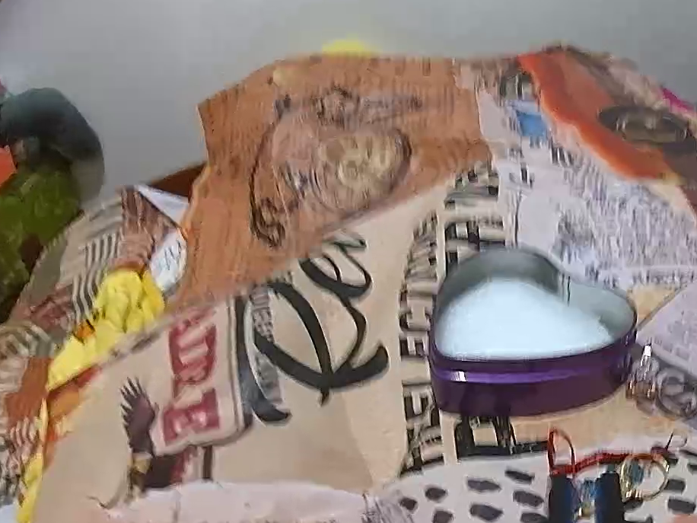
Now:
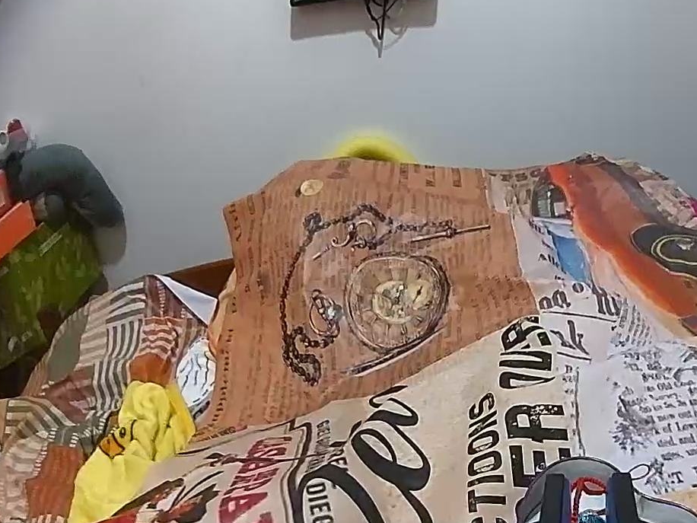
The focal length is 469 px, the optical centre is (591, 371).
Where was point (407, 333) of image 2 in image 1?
[369, 195]
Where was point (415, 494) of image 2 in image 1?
[354, 304]
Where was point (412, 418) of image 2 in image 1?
[360, 245]
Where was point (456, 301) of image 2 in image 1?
[417, 163]
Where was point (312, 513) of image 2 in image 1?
[253, 321]
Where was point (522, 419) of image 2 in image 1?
[461, 231]
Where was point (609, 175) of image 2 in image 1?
[578, 62]
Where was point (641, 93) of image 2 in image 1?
out of view
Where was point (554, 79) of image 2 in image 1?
out of view
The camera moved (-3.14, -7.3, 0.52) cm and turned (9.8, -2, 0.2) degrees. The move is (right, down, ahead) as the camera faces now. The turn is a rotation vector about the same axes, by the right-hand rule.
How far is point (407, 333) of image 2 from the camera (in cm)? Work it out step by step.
In image 1: (369, 195)
Lens distortion: too large to triangulate
Estimated depth ≈ 49.1 cm
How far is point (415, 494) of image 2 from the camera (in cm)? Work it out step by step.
In image 1: (354, 304)
Lens distortion: too large to triangulate
Estimated depth ≈ 27.6 cm
